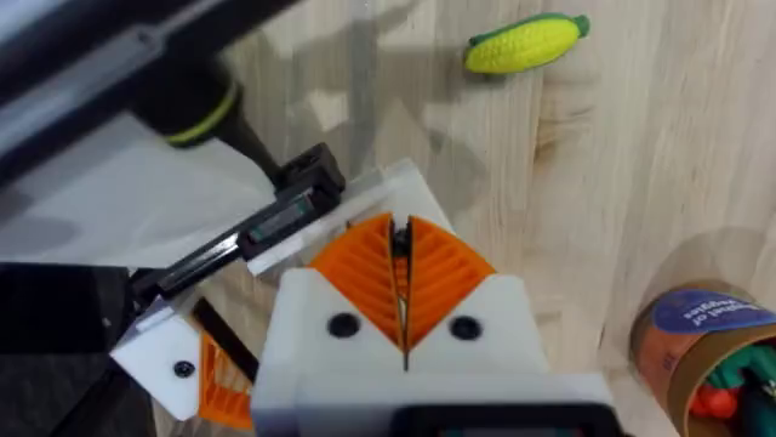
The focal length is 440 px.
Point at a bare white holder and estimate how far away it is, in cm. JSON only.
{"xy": [364, 200], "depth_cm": 18.9}
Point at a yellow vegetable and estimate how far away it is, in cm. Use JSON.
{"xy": [528, 43], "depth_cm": 32.1}
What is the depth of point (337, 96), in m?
0.358
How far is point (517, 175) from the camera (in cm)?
38.5
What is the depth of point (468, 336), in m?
0.119
